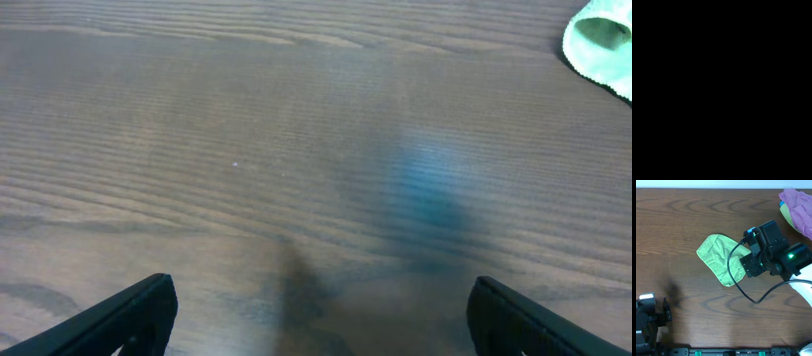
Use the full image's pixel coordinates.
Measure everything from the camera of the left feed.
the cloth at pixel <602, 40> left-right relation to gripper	right
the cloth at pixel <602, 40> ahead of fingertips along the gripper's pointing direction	7.8 inches
